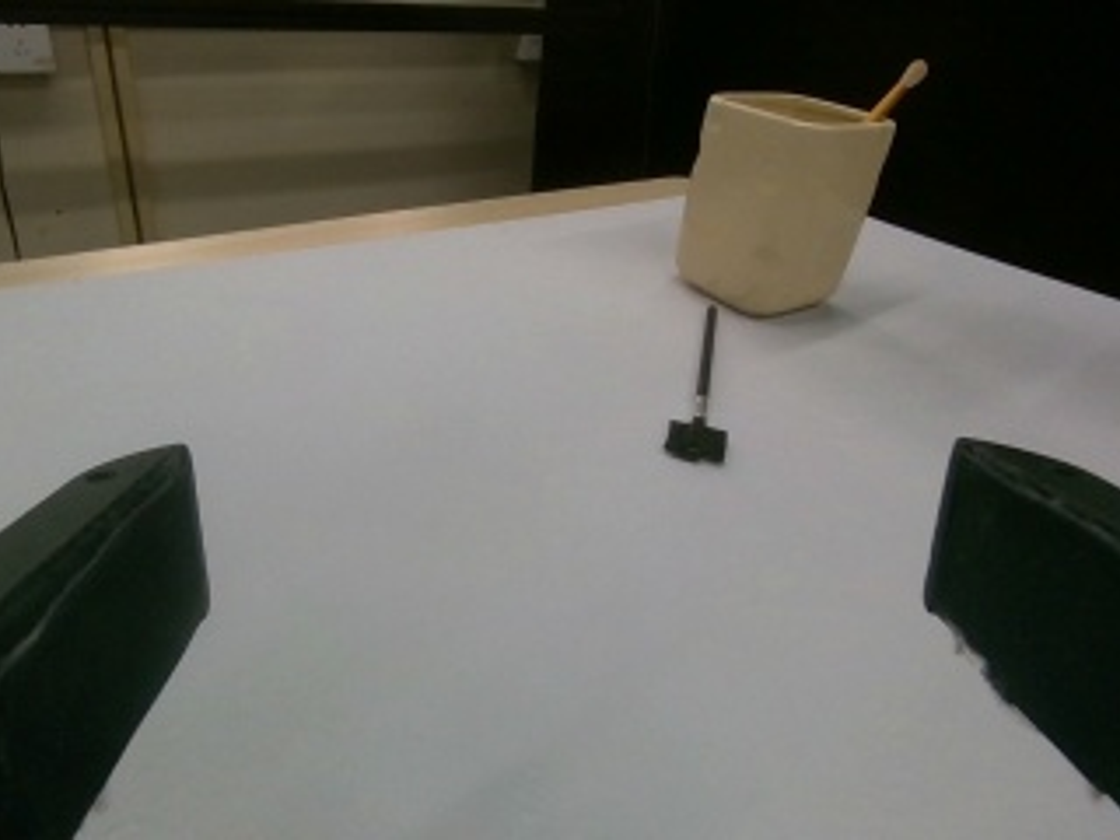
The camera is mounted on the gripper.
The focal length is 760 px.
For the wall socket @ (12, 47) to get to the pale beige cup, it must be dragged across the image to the right.
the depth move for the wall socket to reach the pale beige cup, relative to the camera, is closer
